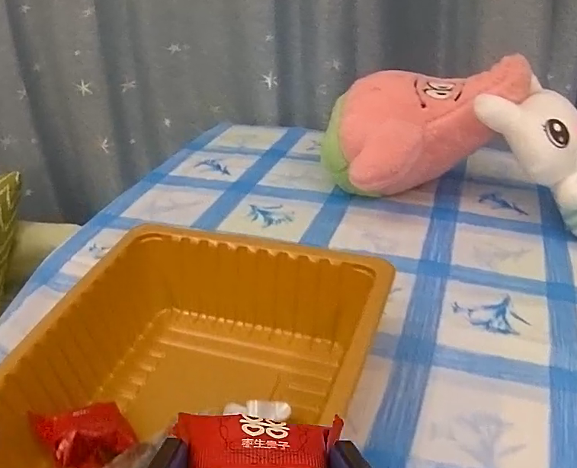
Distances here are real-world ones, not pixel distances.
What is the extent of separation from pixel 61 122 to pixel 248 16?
1.511ft

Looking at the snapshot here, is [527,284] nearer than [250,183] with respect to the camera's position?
Yes

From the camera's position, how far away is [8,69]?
99.2cm

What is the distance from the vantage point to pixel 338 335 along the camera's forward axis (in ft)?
1.368

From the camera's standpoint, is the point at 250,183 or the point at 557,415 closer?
the point at 557,415

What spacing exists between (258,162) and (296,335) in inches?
13.37

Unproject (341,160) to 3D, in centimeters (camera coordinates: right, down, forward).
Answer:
(5.6, -7.7, 59.2)

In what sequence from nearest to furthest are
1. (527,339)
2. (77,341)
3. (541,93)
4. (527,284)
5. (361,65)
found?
(77,341) < (527,339) < (527,284) < (541,93) < (361,65)

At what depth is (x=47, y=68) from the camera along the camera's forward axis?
99.4cm

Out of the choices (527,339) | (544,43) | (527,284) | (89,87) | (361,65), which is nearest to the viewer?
(527,339)

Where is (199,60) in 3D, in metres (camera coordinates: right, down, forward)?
(-0.137, -0.279, 0.871)

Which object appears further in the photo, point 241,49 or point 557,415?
point 241,49

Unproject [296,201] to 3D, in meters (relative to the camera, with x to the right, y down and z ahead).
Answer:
(0.009, -0.036, 0.620)

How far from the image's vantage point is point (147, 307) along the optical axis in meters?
0.447

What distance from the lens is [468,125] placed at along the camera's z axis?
55.3 centimetres

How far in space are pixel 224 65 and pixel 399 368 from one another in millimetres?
616

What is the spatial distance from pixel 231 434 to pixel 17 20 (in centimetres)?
106.7

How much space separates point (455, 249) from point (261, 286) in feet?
0.672

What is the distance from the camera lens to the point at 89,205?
1.090 m

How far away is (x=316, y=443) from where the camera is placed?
13.2 cm

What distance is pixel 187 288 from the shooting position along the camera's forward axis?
450 millimetres

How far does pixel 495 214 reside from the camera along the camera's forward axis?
0.584 metres

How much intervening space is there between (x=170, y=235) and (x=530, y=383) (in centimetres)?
29.5
